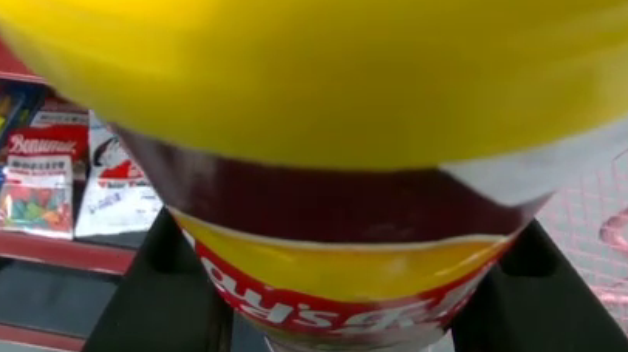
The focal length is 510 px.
<question>I'd like the distance from the camera to the spot at x=17, y=173.</question>
<answer>The z-distance from the camera to the spot at x=17, y=173 is 72.2 centimetres.</answer>
<question>If I'm looking through this camera, how far away is the spot at x=127, y=170?</question>
<answer>The camera sees the spot at x=127, y=170 at a depth of 72.2 centimetres.</answer>
<question>hey which is further back, the spot at x=48, y=345 or the spot at x=122, y=246</question>
<answer>Of the spot at x=48, y=345 and the spot at x=122, y=246, the one with the larger depth is the spot at x=48, y=345.</answer>
<question>Give the depth of the spot at x=28, y=142 relative to the camera.</question>
<answer>Along the camera's viewing axis, the spot at x=28, y=142 is 73.9 centimetres out.</answer>
<question>Quick check: how far is the spot at x=13, y=91 from the spot at x=28, y=142?</question>
<answer>A straight line from the spot at x=13, y=91 to the spot at x=28, y=142 would be 12.4 centimetres long.</answer>
<question>Range to the spot at x=13, y=91?</question>
<answer>The distance from the camera to the spot at x=13, y=91 is 79.8 centimetres.</answer>
<question>the depth at the spot at x=31, y=122?</question>
<answer>The camera depth at the spot at x=31, y=122 is 77.5 centimetres.</answer>
